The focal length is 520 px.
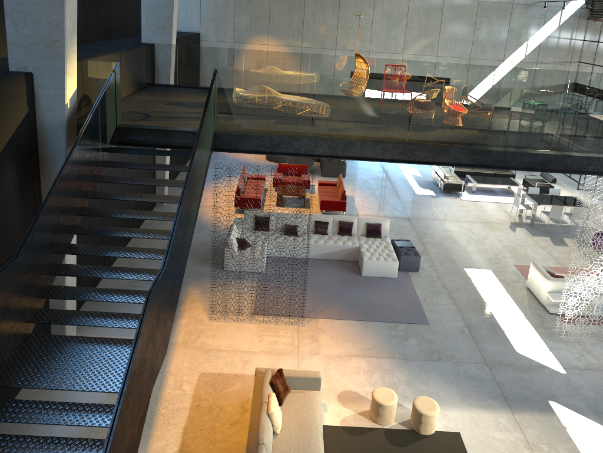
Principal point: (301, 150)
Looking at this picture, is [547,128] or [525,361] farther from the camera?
[547,128]

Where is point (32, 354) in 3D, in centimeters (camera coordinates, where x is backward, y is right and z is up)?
(-611, -319, -240)

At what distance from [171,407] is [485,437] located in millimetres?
4808

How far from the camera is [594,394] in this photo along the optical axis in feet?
29.3

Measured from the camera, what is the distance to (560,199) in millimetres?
16503

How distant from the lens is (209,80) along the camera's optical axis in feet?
99.8

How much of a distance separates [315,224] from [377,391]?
5842mm

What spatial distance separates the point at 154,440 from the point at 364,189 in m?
12.3

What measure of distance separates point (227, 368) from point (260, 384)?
1385 millimetres

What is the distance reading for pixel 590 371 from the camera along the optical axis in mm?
9495

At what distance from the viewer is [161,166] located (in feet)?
28.5

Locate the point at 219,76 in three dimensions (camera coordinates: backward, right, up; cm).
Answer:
(-2981, -474, 426)

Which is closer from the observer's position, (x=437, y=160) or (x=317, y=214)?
(x=437, y=160)

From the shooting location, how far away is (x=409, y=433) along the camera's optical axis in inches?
307

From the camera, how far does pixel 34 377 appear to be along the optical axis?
18.9 ft

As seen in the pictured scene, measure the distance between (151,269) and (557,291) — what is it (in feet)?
29.4

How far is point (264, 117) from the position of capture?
1673cm

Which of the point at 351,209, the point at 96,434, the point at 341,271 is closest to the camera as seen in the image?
the point at 96,434

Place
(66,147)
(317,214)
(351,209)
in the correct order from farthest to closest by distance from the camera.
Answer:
(351,209) → (317,214) → (66,147)

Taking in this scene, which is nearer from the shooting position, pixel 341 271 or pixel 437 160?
pixel 437 160

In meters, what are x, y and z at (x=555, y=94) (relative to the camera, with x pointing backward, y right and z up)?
(-20.07, 9.87, 2.20)

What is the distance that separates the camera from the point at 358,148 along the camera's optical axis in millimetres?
9387

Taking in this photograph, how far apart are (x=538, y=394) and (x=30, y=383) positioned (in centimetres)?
786
